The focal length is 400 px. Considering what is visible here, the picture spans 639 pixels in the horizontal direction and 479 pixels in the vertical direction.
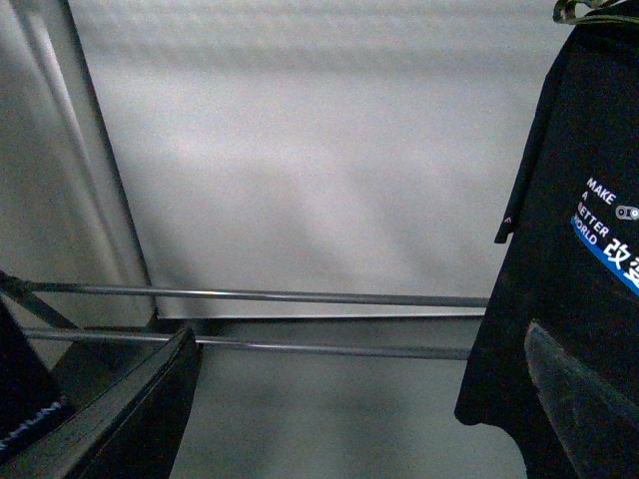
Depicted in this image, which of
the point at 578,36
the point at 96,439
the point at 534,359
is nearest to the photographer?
the point at 96,439

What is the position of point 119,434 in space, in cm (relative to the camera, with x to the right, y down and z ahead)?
(-3.5, 3.3, 6.8)

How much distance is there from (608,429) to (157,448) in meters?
0.09

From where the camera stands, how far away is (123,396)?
0.241 ft

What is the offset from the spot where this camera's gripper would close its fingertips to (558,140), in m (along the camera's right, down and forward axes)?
(0.309, -0.161, 0.423)

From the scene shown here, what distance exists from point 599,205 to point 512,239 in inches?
5.79

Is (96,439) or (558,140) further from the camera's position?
(558,140)

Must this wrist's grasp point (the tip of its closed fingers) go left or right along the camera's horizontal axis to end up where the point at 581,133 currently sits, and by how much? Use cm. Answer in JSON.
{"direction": "right", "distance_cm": 32.0}

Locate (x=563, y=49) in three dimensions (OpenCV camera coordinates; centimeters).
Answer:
(30.6, -24.5, 49.4)

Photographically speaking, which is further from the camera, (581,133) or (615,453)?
(581,133)

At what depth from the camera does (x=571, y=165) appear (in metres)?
0.52

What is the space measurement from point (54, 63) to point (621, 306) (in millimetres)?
1187

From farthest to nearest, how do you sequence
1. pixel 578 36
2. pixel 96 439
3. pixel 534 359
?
1. pixel 578 36
2. pixel 534 359
3. pixel 96 439

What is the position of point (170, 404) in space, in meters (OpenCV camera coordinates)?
(-0.032, 0.034, 0.084)

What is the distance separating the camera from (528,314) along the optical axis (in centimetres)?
64.2

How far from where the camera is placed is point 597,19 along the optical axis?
408 mm

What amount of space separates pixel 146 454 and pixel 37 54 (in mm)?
1156

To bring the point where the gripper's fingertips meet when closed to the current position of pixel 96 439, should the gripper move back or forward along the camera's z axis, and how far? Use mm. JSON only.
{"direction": "back", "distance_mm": 37}

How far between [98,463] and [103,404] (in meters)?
0.01

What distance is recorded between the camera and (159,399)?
79 millimetres

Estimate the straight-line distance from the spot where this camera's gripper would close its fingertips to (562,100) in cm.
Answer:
54.7

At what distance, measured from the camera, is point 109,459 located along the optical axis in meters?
0.07

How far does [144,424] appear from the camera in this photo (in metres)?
0.07

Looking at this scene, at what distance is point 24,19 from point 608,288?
4.068 feet

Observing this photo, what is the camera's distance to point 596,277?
1.634 feet

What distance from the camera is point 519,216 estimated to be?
614mm

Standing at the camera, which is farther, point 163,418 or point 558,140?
point 558,140
